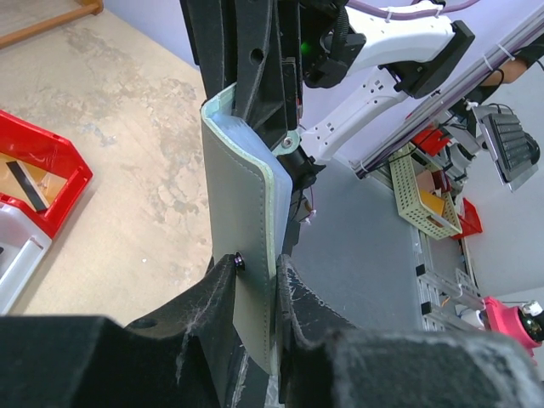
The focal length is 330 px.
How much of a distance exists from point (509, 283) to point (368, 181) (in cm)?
214.7

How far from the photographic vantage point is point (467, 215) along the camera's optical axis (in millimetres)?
2894

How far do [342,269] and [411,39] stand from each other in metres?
0.479

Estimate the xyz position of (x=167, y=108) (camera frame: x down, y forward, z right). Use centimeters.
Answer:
(-20.9, 69.8, -23.1)

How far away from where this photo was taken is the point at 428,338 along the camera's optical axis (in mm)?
33

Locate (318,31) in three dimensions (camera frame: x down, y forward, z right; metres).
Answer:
(-0.163, 0.304, 0.039)

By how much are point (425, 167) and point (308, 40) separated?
3.037 ft

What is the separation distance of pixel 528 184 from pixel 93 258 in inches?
126.94

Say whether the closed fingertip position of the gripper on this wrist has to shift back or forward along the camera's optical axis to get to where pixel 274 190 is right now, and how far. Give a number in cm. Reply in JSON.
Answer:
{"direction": "back", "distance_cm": 3.2}

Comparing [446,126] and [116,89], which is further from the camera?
[446,126]

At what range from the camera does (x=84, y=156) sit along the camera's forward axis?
1.753 feet

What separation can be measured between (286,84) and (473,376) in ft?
0.708

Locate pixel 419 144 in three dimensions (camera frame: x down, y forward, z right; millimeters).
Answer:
(-214, 1133, 493)

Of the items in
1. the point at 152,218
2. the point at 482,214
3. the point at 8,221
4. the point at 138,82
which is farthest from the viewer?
the point at 482,214

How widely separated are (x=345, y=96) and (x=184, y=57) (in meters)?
0.428

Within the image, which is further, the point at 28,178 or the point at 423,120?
the point at 423,120

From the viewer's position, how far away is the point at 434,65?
0.465 meters

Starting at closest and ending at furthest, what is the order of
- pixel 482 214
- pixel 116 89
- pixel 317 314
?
pixel 317 314
pixel 116 89
pixel 482 214

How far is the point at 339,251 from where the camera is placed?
0.759 meters

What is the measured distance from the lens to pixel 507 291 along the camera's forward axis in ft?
7.941

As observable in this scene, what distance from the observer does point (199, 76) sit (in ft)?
2.674

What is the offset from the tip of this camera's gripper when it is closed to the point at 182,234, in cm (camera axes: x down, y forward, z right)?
(2.1, 41.4, -15.1)

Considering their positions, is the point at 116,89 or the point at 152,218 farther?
the point at 116,89

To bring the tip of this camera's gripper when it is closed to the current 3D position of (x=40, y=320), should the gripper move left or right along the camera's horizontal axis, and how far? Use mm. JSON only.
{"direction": "left", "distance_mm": 16}

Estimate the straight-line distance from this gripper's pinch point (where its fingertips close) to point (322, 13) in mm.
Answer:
247

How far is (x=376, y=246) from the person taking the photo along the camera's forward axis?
84.9 centimetres

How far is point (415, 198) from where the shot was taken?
3.132 feet
